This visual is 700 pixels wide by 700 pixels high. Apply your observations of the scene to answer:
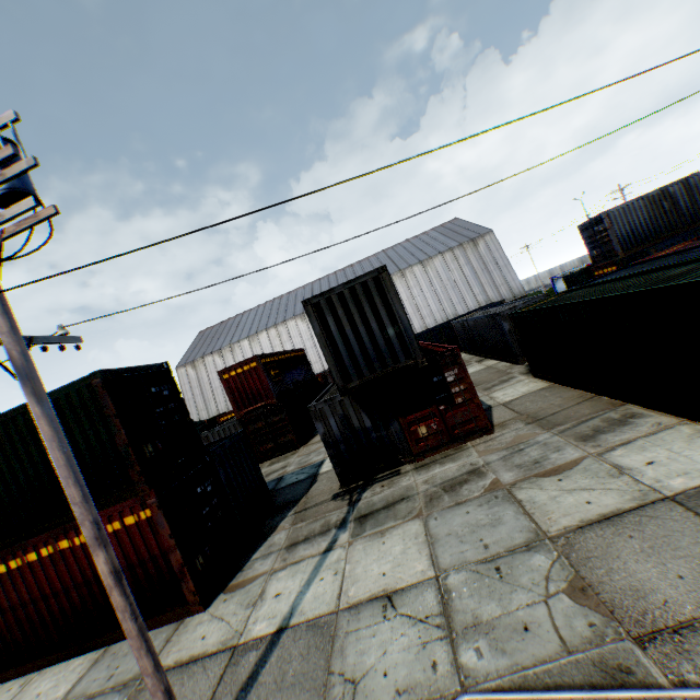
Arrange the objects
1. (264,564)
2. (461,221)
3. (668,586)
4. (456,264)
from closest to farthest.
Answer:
(668,586)
(264,564)
(456,264)
(461,221)

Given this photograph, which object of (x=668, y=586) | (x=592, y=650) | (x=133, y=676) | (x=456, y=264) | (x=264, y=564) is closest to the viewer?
(x=592, y=650)

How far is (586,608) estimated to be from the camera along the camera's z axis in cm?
448

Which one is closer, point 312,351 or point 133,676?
point 133,676

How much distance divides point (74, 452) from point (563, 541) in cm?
1019

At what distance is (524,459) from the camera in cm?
874

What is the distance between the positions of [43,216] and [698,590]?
9.29 m

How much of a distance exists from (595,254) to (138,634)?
28.3 metres

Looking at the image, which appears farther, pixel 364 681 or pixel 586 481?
pixel 586 481

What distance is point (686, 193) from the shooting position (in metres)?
20.8

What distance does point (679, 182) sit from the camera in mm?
20781

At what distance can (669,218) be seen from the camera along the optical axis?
822 inches

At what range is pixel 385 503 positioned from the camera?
31.1 feet

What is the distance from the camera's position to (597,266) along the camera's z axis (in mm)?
23000

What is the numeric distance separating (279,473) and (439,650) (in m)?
13.2

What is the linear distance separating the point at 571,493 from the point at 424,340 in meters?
26.0

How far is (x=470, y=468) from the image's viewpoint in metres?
9.45

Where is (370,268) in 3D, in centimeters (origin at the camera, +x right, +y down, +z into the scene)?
(306, -1233, 5297)

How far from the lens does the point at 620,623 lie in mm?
4145

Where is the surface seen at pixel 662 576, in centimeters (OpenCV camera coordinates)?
(400, 291, 449)

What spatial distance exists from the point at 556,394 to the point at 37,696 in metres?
15.7

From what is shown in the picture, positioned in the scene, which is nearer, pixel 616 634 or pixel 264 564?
pixel 616 634

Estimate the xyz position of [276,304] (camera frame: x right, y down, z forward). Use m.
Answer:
(-12.00, -7.38, 56.88)
